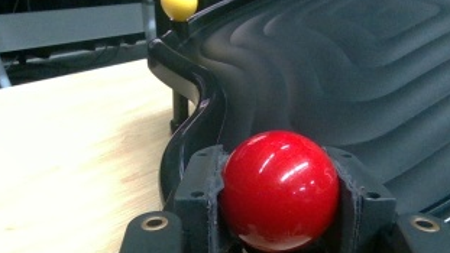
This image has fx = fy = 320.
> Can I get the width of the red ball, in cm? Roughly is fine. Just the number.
3
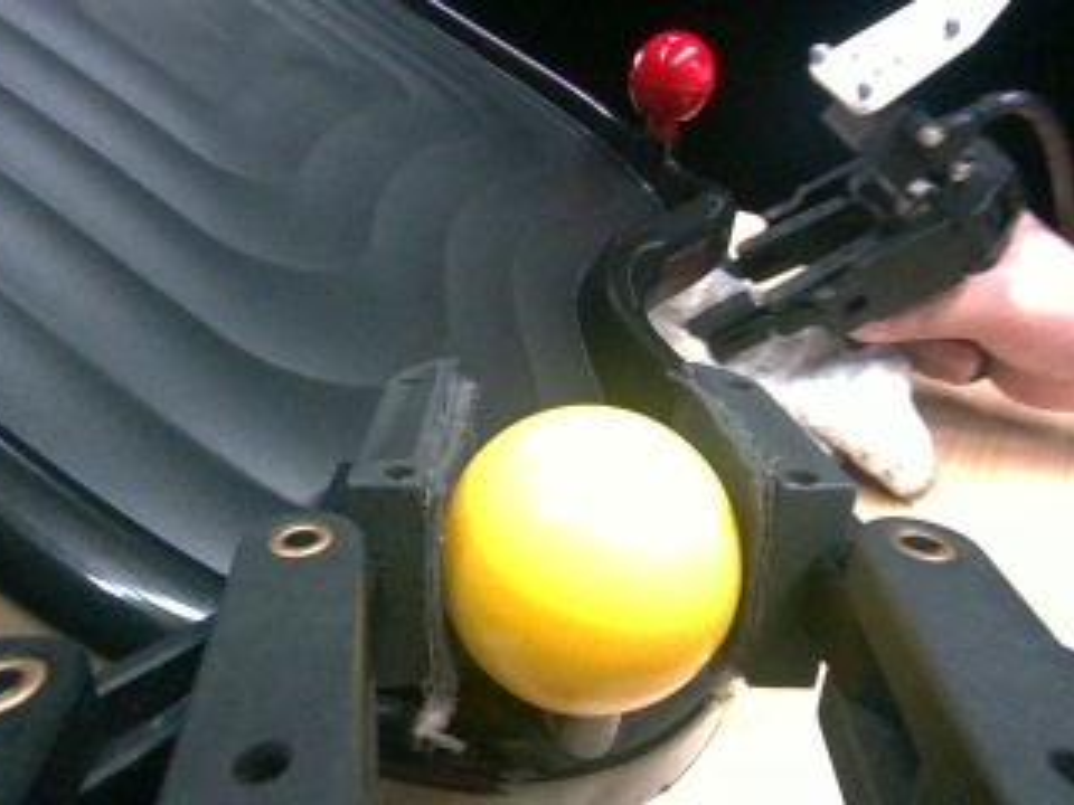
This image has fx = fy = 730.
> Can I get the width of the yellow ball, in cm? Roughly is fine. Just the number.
3
